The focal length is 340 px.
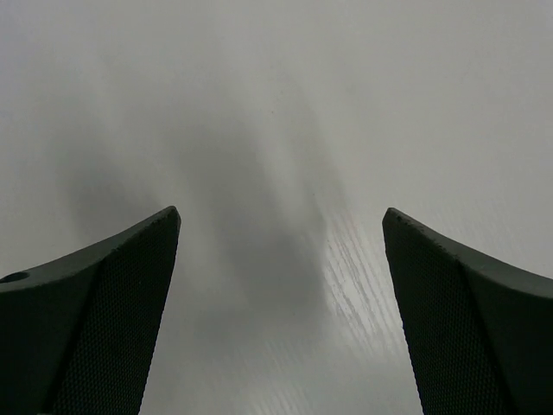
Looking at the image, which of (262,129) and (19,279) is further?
(262,129)

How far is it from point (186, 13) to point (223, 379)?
21.2 cm

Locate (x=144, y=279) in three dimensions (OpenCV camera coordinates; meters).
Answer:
(-0.043, 0.022, 0.106)

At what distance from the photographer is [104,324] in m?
0.083

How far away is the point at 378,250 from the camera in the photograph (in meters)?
0.197

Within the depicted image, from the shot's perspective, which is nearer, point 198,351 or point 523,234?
point 198,351

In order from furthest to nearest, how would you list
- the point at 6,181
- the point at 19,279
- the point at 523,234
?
the point at 523,234 → the point at 6,181 → the point at 19,279

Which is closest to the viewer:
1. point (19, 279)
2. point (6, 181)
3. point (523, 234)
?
point (19, 279)

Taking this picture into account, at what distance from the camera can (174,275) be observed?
0.575 feet

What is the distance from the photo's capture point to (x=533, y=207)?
0.730 ft

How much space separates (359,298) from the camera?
0.190 m

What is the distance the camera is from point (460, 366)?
0.261ft

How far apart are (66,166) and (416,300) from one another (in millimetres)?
178

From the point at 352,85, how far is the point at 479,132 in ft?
0.307

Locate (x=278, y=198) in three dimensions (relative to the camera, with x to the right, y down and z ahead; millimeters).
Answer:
(-1, -7, 193)

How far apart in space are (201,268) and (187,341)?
1.47 inches

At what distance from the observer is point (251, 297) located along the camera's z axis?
18.0 cm

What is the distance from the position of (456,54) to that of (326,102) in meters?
0.108

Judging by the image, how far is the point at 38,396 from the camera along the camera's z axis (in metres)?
0.062

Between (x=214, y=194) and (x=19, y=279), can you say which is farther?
(x=214, y=194)

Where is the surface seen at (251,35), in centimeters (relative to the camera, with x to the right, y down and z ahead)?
(-1.8, -10.9, 21.0)

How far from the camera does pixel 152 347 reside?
11.1 cm

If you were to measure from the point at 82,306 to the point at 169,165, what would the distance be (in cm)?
12.2
